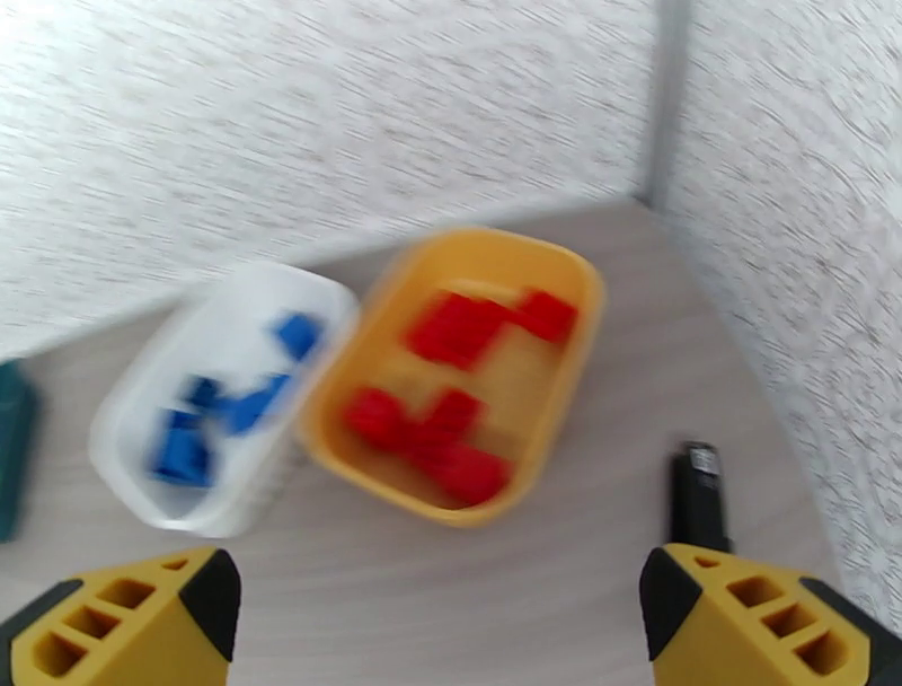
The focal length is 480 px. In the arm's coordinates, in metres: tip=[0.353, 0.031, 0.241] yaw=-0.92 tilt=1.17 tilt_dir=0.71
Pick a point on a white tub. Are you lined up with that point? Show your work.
White tub: pixel (253, 278)
Going straight down, the gripper lands at: (497, 644)
Gap right in the picture ≈ -0.210 m
Gap up in the picture ≈ 0.304 m
Picture right, in the arm's axes = (cos(yaw), sin(yaw)) = (cos(-0.92), sin(-0.92)) = (0.606, -0.796)
Picture up, in the arm's axes = (-sin(yaw), cos(yaw)) = (0.796, 0.606)
Move = gap right · picture right + gap up · picture up = -0.210 · (0.606, -0.796) + 0.304 · (0.796, 0.606) = (0.115, 0.351) m
New position = tip + move = (0.353, 0.031) + (0.115, 0.351) = (0.468, 0.382) m
Length of the move = √(0.115² + 0.351²) = 0.369 m
Lined up (within 0.02 m)? 0.369 ≥ 0.02, so no
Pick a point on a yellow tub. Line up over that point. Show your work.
Yellow tub: pixel (581, 305)
Going straight down, the gripper lands at: (497, 644)
Gap right in the picture ≈ 0.086 m
Gap up in the picture ≈ 0.257 m
Picture right, in the arm's axes = (cos(yaw), sin(yaw)) = (cos(-0.92), sin(-0.92)) = (0.606, -0.796)
Picture up, in the arm's axes = (-sin(yaw), cos(yaw)) = (0.796, 0.606)
Move = gap right · picture right + gap up · picture up = 0.086 · (0.606, -0.796) + 0.257 · (0.796, 0.606) = (0.257, 0.087) m
New position = tip + move = (0.353, 0.031) + (0.257, 0.087) = (0.610, 0.118) m
Length of the move = √(0.257² + 0.087²) = 0.271 m
Already lined up (within 0.02 m)? 0.271 ≥ 0.02, so no
